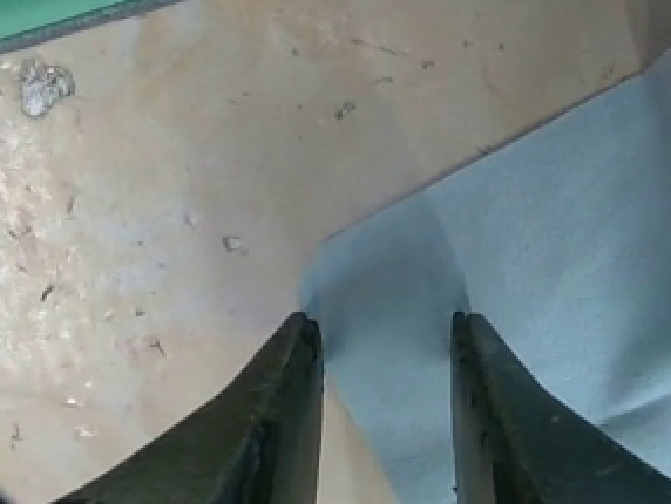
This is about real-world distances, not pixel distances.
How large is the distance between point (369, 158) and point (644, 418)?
64mm

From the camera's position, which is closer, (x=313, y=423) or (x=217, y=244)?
(x=313, y=423)

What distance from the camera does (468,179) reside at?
0.144 metres

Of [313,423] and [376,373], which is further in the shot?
[376,373]

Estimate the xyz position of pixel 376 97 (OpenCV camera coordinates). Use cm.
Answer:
(0.6, -2.4, 14.1)

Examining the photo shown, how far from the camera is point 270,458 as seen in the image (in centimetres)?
8.8

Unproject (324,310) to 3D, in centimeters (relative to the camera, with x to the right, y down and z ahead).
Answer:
(-0.2, 1.0, 15.2)

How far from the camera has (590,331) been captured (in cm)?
14.9

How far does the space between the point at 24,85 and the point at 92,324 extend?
41mm

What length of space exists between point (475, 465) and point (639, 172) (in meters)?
0.060

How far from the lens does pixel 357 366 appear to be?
0.507 feet

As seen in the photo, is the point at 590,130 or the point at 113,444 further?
the point at 113,444

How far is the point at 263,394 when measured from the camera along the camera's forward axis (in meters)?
0.105

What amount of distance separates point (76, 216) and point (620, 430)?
9.7 cm

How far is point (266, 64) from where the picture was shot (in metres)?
0.141

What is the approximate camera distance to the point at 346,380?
156 mm

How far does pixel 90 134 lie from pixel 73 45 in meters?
0.014

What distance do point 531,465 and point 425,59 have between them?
0.074 m

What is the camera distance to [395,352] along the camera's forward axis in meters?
0.153

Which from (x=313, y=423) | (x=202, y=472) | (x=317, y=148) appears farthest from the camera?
(x=317, y=148)

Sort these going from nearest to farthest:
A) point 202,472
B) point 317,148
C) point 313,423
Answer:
point 202,472, point 313,423, point 317,148

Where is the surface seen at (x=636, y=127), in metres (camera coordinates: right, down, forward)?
(0.047, -0.019, 0.139)

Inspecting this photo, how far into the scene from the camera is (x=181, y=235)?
5.94 inches
